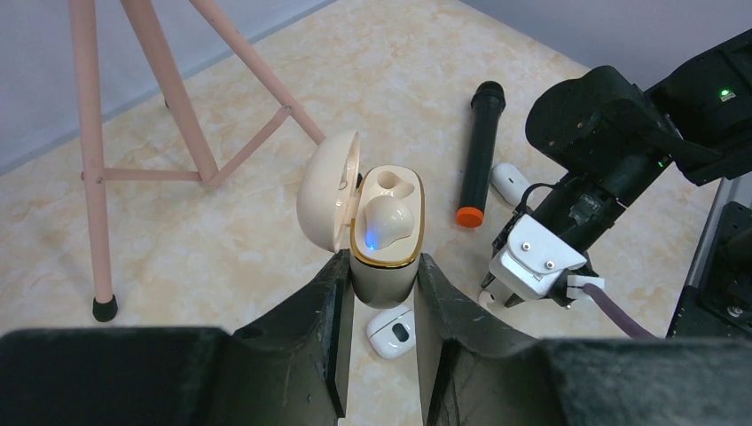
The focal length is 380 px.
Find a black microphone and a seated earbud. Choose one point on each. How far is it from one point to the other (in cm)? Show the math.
Black microphone: at (479, 151), depth ≈ 50.6 cm
Seated earbud: at (386, 220), depth ≈ 11.3 cm
Offset across the image ≈ 15.2 cm
Depth offset = 50.6 − 11.3 = 39.3 cm
Distance = √(offset across the image² + depth offset²) = √(15.2² + 39.3²) = 42.1 cm
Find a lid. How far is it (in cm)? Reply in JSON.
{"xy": [324, 200], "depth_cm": 11.0}
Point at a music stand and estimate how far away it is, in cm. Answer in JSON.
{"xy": [176, 106], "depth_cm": 33.9}
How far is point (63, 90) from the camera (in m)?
0.480
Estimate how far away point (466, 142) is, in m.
0.558
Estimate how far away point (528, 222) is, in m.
0.274
